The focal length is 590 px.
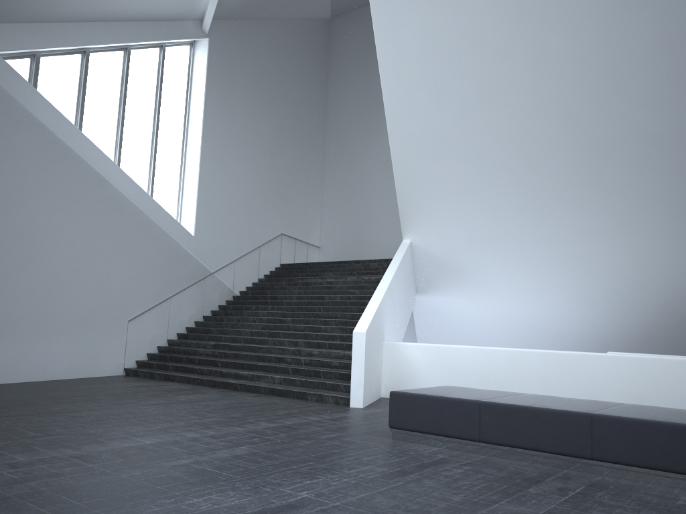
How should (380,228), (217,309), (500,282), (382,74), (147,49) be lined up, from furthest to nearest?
(380,228)
(217,309)
(147,49)
(500,282)
(382,74)

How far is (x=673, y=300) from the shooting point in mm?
11874

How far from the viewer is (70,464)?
16.9ft

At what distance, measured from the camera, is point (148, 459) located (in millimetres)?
5470

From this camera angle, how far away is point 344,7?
966 inches

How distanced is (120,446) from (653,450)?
509 cm

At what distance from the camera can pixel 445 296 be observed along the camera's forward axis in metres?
16.6

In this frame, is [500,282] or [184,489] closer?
[184,489]

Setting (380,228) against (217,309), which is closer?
(217,309)

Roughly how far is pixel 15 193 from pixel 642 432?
11.1 metres

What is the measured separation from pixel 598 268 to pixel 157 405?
910cm

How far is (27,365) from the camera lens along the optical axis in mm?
11571

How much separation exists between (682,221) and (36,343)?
1236 cm

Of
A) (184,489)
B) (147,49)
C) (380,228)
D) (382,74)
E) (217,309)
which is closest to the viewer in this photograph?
(184,489)

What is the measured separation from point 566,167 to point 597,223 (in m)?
1.38

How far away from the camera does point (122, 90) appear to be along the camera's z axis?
14.8m

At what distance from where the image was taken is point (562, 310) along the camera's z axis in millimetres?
14102

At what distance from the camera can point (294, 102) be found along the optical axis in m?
22.5

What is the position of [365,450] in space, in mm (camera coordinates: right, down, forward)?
(239, 2062, 6316)

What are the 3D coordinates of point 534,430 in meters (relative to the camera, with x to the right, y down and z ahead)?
(1.95, 1.76, 6.03)

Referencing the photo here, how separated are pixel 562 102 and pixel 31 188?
1009 centimetres

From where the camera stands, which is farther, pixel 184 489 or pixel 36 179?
pixel 36 179

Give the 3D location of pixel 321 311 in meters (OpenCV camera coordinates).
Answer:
(-0.56, 1.41, 15.30)
